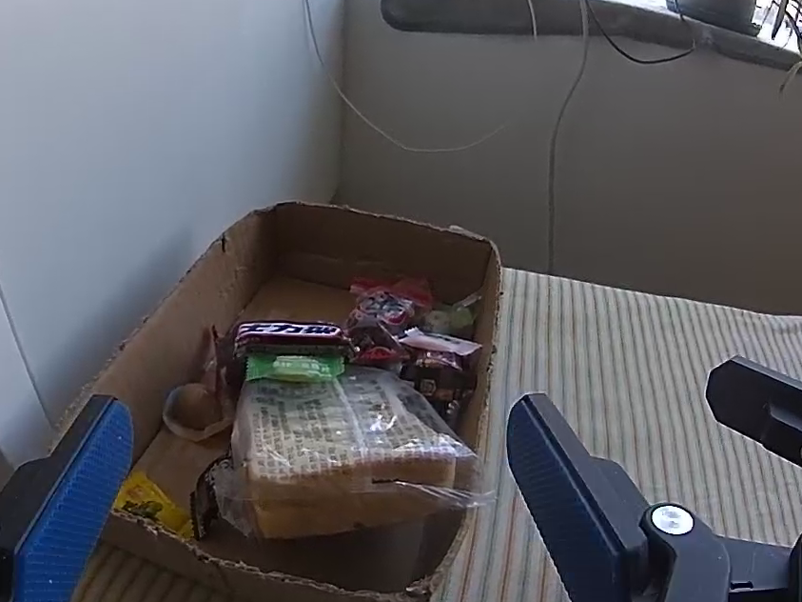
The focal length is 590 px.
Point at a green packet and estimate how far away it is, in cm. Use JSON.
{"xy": [285, 367], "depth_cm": 27.7}
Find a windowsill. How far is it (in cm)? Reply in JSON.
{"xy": [423, 1], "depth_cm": 69.2}
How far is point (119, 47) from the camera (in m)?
0.289
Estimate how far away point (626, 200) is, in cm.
72.2
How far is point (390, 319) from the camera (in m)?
0.339
